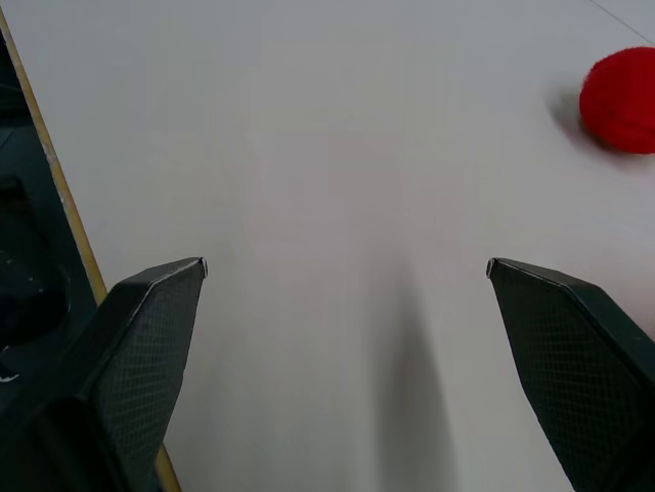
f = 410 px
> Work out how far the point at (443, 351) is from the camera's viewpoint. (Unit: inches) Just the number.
5.2
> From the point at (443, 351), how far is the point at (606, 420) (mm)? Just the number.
74
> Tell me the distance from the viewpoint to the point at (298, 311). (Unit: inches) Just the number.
5.3
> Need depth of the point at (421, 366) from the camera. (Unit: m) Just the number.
0.129
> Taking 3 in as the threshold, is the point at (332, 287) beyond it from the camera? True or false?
true
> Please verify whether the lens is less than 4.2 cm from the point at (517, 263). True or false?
false
